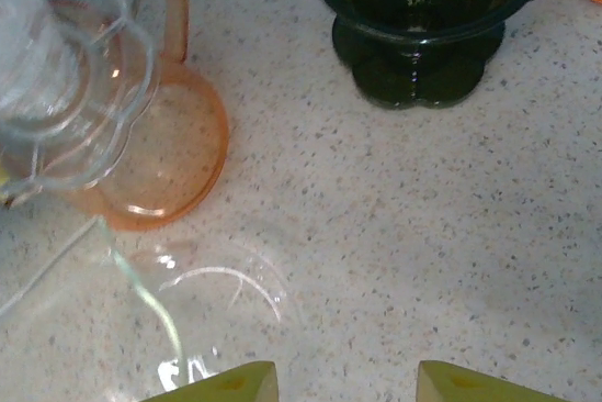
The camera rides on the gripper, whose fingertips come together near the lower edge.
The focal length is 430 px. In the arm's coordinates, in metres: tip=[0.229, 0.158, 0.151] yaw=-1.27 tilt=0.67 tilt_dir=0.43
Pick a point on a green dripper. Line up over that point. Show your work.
Green dripper: at (421, 21)
Spot straight below the gripper: (373, 339)
Gap right in the picture ≈ 0.032 m
Gap up in the picture ≈ 0.175 m
Picture right, in the arm's axes = (cos(yaw), sin(yaw)) = (cos(-1.27), sin(-1.27)) = (0.296, -0.955)
Picture up, in the arm's axes = (-sin(yaw), cos(yaw)) = (0.955, 0.296)
Move = gap right × picture right + gap up × picture up = 0.032 × (0.296, -0.955) + 0.175 × (0.955, 0.296) = (0.177, 0.021) m
Goal = tip + move = (0.229, 0.158) + (0.177, 0.021) = (0.406, 0.179) m
Length of the move = √(0.177² + 0.021²) = 0.178 m
Lined up before the move (within 0.02 m)? 0.178 ≥ 0.02, so no
